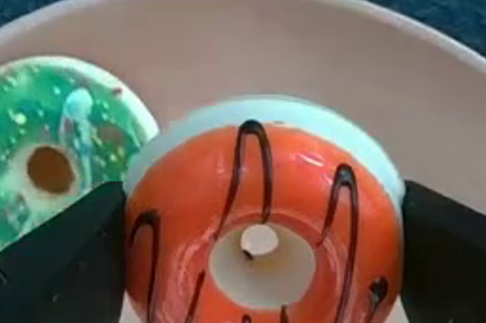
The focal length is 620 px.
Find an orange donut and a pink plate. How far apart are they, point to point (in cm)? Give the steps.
Orange donut: at (260, 314), depth ≈ 9.6 cm
Pink plate: at (205, 40), depth ≈ 12.5 cm
Difference in the image plane ≈ 4.7 cm
Depth difference = 12.5 - 9.6 = 2.9 cm
Distance = sqrt(difference in the image plane^2 + depth difference^2) = sqrt(4.7^2 + 2.9^2) = 5.5 cm
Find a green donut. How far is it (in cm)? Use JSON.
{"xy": [46, 131], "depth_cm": 12.9}
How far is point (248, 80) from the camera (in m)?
0.127
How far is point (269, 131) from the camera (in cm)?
9.0
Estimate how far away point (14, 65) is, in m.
0.128
